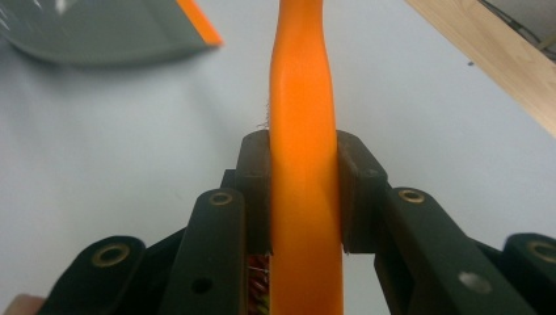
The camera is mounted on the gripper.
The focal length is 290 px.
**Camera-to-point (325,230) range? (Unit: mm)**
Around 84 millimetres.

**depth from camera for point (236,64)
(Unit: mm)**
Around 253 millimetres.

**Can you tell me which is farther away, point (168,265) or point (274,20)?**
Point (274,20).

